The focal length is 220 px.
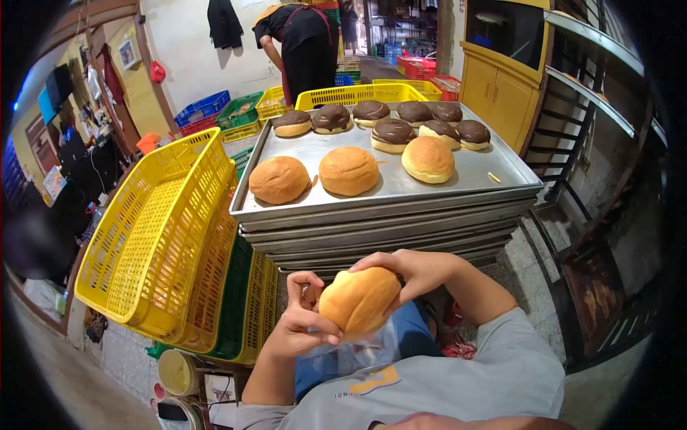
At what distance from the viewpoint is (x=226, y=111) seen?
1920 millimetres

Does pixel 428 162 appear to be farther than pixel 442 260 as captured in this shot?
Yes

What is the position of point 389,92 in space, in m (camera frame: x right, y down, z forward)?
(0.282, -0.639, 1.055)

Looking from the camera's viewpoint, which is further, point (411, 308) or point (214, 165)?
point (214, 165)

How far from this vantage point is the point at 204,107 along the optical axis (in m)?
1.850

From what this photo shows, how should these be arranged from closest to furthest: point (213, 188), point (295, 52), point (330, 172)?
point (330, 172) → point (213, 188) → point (295, 52)

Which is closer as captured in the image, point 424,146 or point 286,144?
point 424,146

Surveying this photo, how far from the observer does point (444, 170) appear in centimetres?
38.9

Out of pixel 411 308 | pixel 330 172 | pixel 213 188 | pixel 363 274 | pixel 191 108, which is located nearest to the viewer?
pixel 363 274

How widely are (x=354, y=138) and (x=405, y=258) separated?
1.300 feet

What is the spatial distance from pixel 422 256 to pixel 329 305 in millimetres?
130

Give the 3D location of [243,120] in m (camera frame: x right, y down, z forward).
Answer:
(-0.864, -0.810, 1.766)

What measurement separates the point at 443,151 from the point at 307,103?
2.650ft

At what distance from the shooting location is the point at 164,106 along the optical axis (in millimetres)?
2025

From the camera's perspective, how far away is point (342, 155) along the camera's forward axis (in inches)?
15.28

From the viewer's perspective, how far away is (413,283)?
0.254 meters

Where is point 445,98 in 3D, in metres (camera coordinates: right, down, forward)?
(0.951, -0.985, 1.602)

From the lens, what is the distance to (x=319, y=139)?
0.576 metres

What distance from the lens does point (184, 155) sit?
24.90 inches

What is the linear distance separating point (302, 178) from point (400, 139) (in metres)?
0.237

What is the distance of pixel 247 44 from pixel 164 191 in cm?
191.8

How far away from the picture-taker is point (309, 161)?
0.501m

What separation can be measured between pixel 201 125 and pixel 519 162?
102.09 inches
